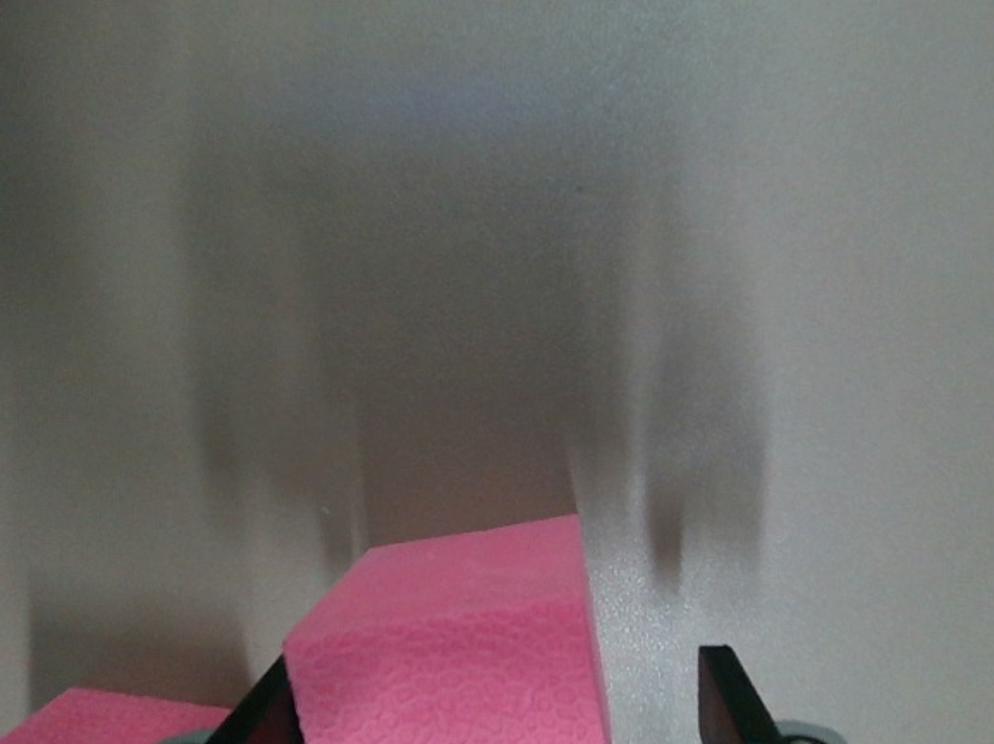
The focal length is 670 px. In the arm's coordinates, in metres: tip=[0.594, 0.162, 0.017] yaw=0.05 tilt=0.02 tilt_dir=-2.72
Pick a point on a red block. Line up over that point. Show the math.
Red block: at (458, 686)
Where the gripper would land: (510, 657)
Offset right in the picture: about -0.007 m
Offset up in the picture: about 0.012 m (measured parallel to the ground, though from here the point appears below the landing spot)
Picture right, in the arm's axes = (cos(yaw), sin(yaw)) = (cos(0.05), sin(0.05)) = (0.999, 0.050)
Picture up, in the arm's axes = (-sin(yaw), cos(yaw)) = (-0.050, 0.999)
Move = offset right * picture right + offset up * picture up = -0.007 * (0.999, 0.050) + 0.012 * (-0.050, 0.999) = (-0.008, 0.012) m
Target = tip + move = (0.594, 0.162) + (-0.008, 0.012) = (0.586, 0.174) m
Length of the move = sqrt((-0.008)^2 + 0.012^2) = 0.014 m
Lined up already (within 0.02 m)? 0.014 < 0.02, so yes
